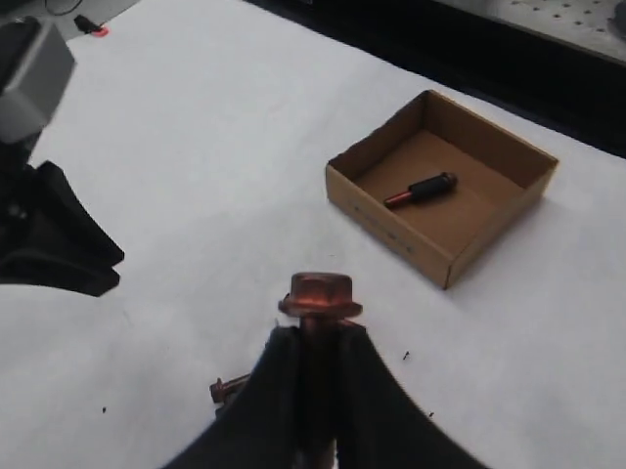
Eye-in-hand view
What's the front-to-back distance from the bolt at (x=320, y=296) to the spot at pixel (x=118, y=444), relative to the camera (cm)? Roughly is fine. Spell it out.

twenty-seven centimetres

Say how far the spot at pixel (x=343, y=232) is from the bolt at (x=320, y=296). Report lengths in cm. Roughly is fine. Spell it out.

thirty-eight centimetres

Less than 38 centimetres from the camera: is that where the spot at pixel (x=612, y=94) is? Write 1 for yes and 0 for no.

0

